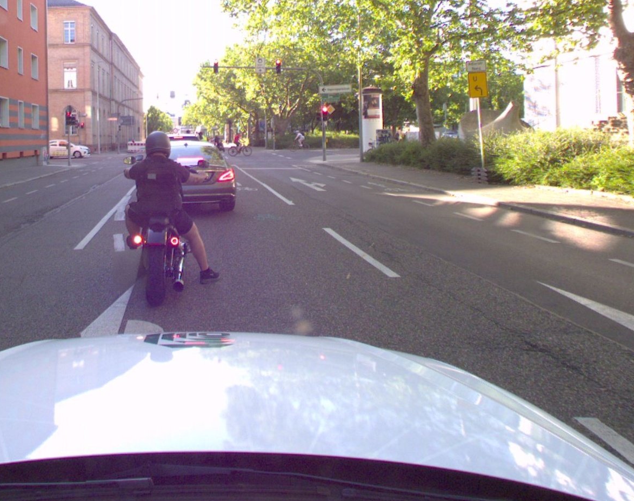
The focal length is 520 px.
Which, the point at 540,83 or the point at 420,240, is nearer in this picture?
the point at 420,240

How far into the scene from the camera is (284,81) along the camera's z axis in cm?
5093

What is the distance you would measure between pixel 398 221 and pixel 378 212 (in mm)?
1098

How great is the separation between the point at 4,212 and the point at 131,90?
68.8 meters

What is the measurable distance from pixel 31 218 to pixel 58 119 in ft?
128

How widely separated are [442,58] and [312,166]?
8107 millimetres

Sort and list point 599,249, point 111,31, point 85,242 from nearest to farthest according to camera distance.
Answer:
point 85,242 → point 599,249 → point 111,31

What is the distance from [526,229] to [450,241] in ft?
6.52

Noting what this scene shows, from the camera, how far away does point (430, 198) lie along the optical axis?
13.9m

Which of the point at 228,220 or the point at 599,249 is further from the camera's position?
the point at 228,220

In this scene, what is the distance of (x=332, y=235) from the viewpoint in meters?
8.35

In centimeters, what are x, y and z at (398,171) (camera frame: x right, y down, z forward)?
(289, -304, 2118)

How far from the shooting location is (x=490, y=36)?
24.3 m

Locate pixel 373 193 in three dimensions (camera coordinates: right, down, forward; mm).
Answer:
(1346, -1523, 14599)

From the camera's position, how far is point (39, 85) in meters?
25.8

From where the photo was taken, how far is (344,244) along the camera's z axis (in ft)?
25.6

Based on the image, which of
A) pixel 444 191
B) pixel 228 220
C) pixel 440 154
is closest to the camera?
pixel 228 220

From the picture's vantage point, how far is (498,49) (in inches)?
851

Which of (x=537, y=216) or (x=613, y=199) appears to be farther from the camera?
(x=613, y=199)

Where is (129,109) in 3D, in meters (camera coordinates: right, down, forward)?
(-26.35, -19.12, 69.07)

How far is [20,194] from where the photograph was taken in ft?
44.8

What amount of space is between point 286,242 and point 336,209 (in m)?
3.60

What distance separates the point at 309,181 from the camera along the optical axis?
1769 centimetres
